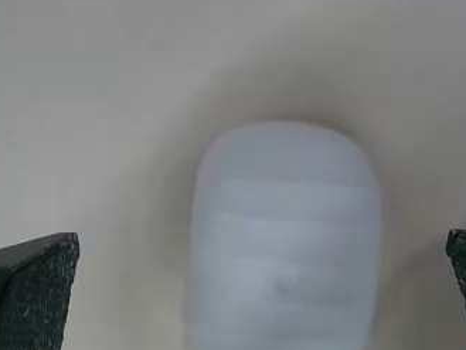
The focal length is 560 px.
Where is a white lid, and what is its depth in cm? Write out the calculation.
Position in the image: (283, 281)
Edge pixels: (188, 257), (379, 273)
Span in pixels = √((379 − 188)² + (273 − 257)²) = 192 px
True span ≈ 4.0 cm
Depth = focal length × true span / span in pixels = 560 × 4.0 / 192 = 11.7 cm
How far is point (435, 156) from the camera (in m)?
0.117
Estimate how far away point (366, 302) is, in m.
0.116
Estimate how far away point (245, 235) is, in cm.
11.8
